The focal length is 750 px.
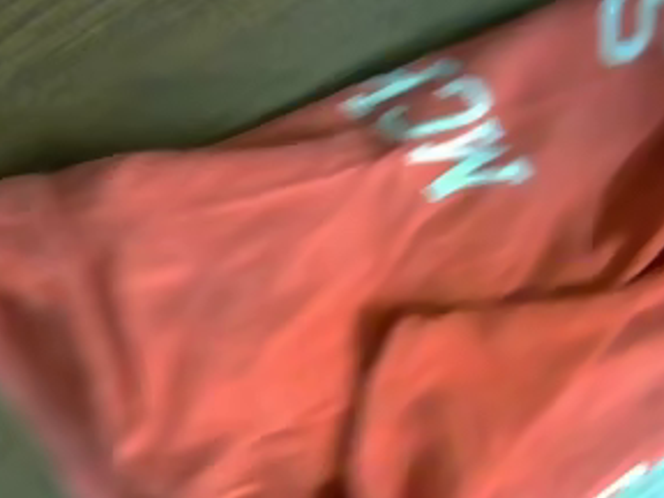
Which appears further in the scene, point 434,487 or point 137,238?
point 434,487

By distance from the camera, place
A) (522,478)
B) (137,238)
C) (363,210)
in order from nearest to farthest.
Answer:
(137,238) → (363,210) → (522,478)

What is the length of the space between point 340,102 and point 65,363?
0.454ft

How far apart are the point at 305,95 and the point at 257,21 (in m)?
0.032

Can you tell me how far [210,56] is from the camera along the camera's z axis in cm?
27.7

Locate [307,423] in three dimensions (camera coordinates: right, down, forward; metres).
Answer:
(-0.009, 0.065, 0.277)

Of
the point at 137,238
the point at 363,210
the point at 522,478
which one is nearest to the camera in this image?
the point at 137,238

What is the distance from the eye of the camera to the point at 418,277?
0.948ft

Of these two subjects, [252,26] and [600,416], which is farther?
[600,416]

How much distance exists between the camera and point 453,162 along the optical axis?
0.289 m

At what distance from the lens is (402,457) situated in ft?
0.934

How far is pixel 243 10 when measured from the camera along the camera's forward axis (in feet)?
0.918

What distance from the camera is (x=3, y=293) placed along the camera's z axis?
23.0cm

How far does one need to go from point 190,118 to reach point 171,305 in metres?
0.074

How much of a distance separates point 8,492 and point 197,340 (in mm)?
98

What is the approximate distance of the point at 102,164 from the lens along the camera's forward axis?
9.39 inches

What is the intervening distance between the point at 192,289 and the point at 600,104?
183 millimetres

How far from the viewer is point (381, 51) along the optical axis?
0.981 feet

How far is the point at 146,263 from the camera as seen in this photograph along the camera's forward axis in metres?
0.240

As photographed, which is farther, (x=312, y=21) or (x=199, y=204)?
(x=312, y=21)

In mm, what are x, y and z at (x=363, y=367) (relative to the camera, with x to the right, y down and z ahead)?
(11, 45, 284)

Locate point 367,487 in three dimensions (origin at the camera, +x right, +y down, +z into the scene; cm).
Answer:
(1.3, 9.0, 27.9)

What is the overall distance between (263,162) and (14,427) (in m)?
0.134
